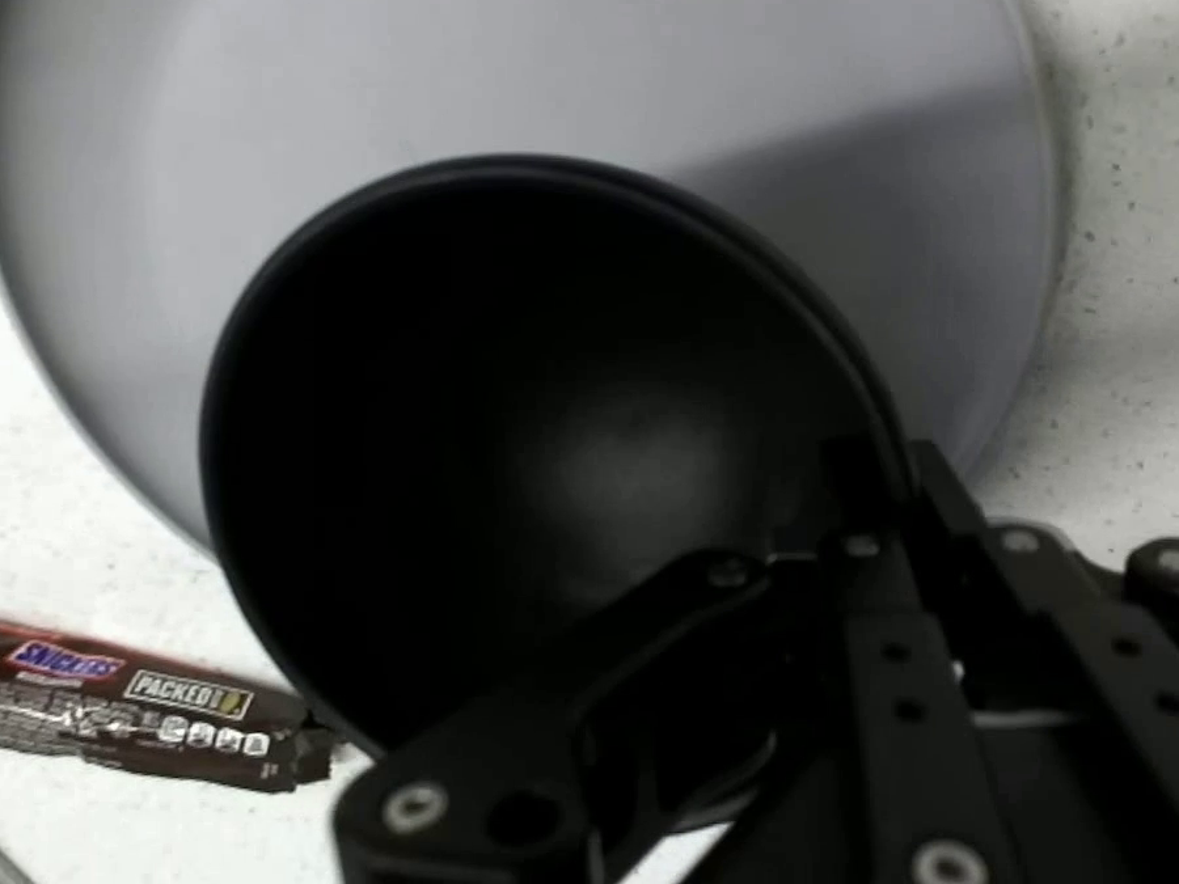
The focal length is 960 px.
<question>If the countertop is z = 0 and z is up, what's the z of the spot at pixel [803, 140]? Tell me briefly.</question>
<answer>Its height is 0.0 cm.</answer>
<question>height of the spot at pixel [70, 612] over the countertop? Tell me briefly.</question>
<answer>Its height is 0.0 cm.</answer>
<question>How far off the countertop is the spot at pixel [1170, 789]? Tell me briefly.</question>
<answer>It's 19.2 cm up.</answer>
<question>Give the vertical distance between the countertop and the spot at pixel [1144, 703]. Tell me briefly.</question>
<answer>It's 18.1 cm up.</answer>
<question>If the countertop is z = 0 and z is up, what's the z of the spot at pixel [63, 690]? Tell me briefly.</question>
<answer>Its height is 2.2 cm.</answer>
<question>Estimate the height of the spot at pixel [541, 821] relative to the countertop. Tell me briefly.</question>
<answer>Its height is 18.6 cm.</answer>
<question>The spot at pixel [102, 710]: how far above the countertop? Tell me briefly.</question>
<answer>It's 2.5 cm up.</answer>
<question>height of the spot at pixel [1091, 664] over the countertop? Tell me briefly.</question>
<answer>Its height is 17.5 cm.</answer>
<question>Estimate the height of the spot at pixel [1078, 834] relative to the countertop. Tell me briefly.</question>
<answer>It's 19.0 cm up.</answer>
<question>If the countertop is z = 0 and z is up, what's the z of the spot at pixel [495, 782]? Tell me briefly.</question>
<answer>Its height is 18.4 cm.</answer>
